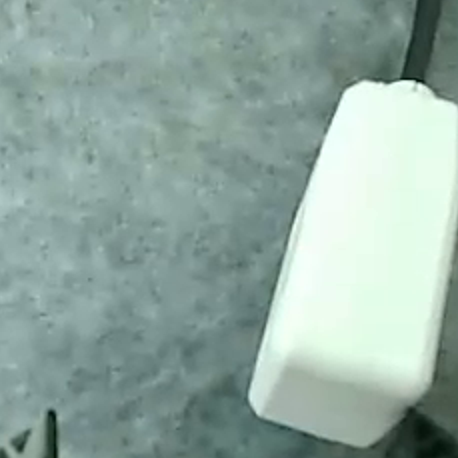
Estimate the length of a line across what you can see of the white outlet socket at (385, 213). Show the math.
Real size ≈ 5.7 cm
Endpoints: (325, 439), (420, 82)
Size in the image = √((420 − 325)² + (439 − 82)²) = 369 px
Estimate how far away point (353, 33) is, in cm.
16.4
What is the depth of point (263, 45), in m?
0.163
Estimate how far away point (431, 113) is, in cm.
13.6
